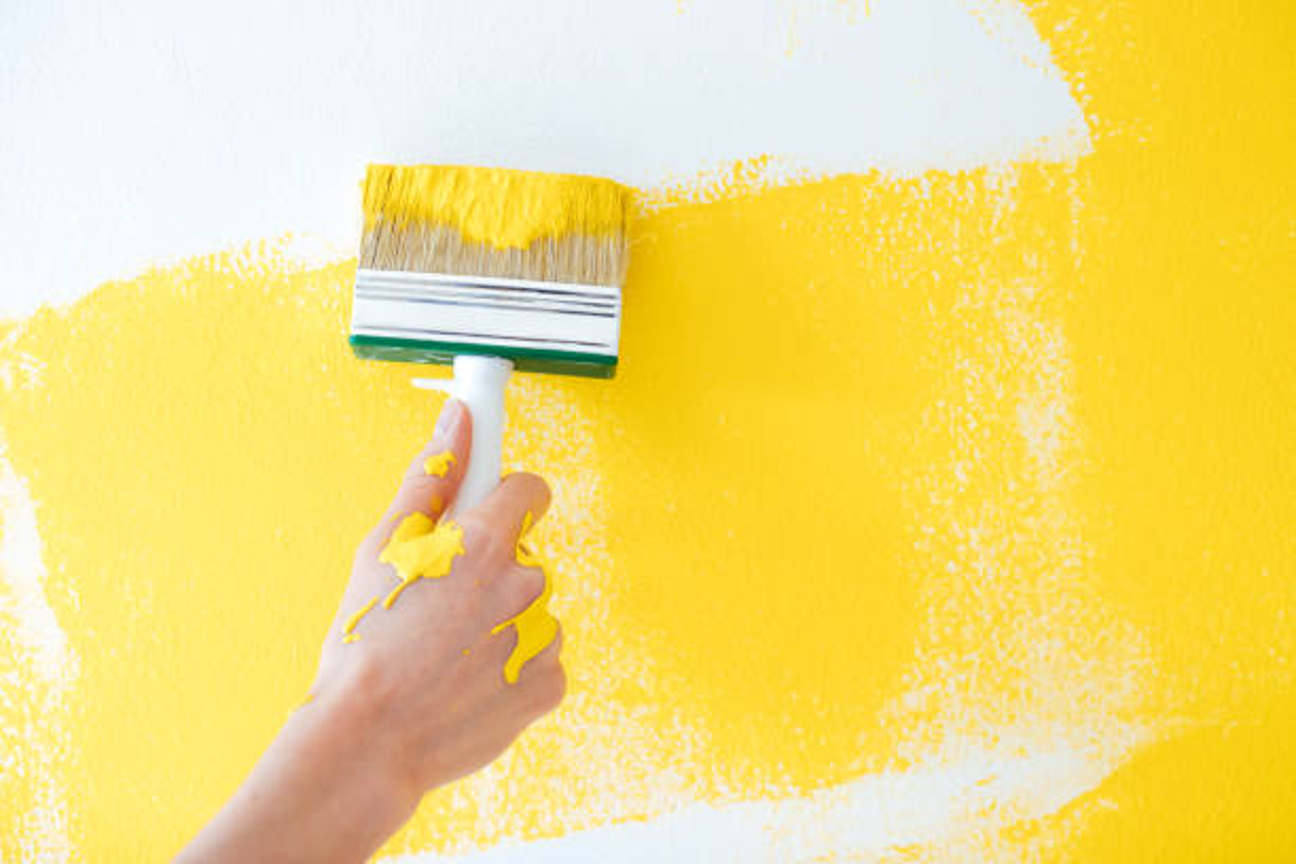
distance camera the white plastic handle
Tell me briefly.
Roughly 46 cm.
Estimate the camera's range to the paint brush. Answer in a sentence.
The camera is 46 cm from the paint brush.
Any idea how wide the paint brush is? Tell me briefly.
The paint brush: about 10 cm.
wondering how long the metal ferrule is
Tell me briefly.
Approximately 10 cm.
How long is the brush bristles from one end to the other? Tell me briefly.
About 10 cm, I think.
